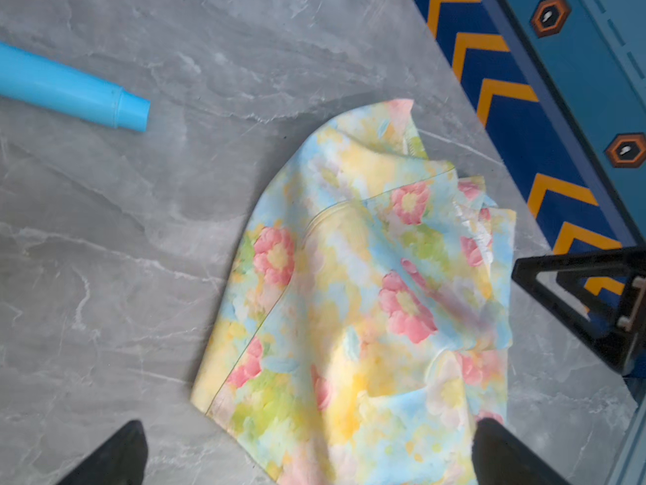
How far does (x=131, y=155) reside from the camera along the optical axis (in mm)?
265

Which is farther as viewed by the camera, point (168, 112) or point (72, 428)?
point (168, 112)

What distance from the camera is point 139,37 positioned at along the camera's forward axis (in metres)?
0.30

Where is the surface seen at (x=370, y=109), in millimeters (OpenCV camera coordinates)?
(50, -132, 356)

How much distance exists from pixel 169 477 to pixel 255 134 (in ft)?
0.89

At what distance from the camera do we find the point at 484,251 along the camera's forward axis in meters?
0.37

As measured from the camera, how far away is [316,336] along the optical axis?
0.24 metres

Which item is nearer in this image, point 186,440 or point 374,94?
point 186,440

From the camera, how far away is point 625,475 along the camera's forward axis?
0.43 meters

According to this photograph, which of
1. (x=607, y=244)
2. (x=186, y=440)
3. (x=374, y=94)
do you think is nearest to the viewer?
(x=186, y=440)

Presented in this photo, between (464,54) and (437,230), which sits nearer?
(437,230)

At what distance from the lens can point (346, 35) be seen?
1.392 ft

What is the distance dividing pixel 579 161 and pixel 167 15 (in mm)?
556

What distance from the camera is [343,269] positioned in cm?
24.1

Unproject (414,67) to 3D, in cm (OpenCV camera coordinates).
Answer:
(12.5, -22.7, 46.9)

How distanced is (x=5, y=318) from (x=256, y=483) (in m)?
0.20

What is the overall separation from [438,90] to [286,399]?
43.2 centimetres

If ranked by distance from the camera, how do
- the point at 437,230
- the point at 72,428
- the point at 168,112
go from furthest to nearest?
the point at 437,230 → the point at 168,112 → the point at 72,428

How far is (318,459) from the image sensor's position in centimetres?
24.7

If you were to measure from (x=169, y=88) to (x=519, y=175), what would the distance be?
533mm

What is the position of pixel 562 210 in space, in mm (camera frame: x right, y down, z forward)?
(373, -45, 531)

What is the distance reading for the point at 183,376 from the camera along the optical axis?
0.24 metres

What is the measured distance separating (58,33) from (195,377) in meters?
0.28
